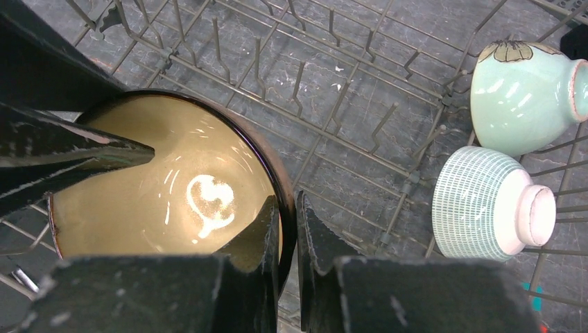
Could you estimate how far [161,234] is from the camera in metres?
0.184

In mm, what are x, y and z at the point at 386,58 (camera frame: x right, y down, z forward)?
(113, -131, 359)

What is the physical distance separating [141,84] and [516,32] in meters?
0.499

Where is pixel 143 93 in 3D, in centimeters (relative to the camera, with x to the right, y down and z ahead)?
(-6.6, -3.3, 13.2)

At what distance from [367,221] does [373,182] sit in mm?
46

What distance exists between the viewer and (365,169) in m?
0.357

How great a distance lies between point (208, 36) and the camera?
0.390 m

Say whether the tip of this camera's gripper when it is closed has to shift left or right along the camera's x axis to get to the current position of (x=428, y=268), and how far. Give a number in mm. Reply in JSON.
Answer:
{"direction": "right", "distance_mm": 17}

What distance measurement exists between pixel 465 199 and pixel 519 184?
0.043 meters

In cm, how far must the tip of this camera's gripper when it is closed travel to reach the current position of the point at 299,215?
3.5

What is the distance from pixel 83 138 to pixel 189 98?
0.042 m

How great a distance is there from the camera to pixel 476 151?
0.262 meters

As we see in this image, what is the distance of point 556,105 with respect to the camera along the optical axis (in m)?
0.248

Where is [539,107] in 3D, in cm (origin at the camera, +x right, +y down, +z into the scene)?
(21.0, -5.1, 25.2)

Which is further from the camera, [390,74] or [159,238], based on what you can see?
[390,74]

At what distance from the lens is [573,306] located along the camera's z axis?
1.086 ft

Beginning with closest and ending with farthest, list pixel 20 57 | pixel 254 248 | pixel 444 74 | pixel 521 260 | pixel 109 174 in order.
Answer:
pixel 254 248 < pixel 20 57 < pixel 109 174 < pixel 521 260 < pixel 444 74

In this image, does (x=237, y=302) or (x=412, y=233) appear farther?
(x=412, y=233)

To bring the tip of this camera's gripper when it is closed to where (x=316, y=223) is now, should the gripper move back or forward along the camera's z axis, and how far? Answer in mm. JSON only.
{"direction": "back", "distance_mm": 46}

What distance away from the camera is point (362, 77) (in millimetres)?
382

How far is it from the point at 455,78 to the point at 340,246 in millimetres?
380

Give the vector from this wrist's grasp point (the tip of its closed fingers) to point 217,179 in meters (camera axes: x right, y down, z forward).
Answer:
(-0.045, -0.010, 0.035)

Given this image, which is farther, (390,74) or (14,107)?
(390,74)

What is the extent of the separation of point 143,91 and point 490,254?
0.899ft

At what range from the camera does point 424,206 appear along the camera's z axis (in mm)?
350

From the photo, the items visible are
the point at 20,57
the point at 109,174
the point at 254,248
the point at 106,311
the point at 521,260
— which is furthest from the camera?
the point at 521,260

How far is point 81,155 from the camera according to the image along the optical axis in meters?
0.108
